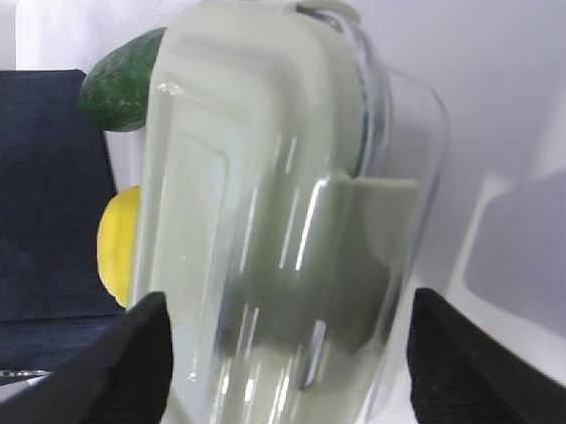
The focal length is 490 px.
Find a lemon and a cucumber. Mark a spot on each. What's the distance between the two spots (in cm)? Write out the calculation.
Lemon: pixel (117, 226), depth ≈ 26.3 cm
Cucumber: pixel (115, 90), depth ≈ 26.3 cm
Gap across the image ≈ 7.3 cm
Depth gap = 26.3 - 26.3 = 0.0 cm
Straight-line distance = √(gap across the image² + depth gap²) = √(7.3² + 0.0²) = 7.3 cm
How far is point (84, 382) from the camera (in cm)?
7.9
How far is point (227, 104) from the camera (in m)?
0.121
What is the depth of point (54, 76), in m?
0.430
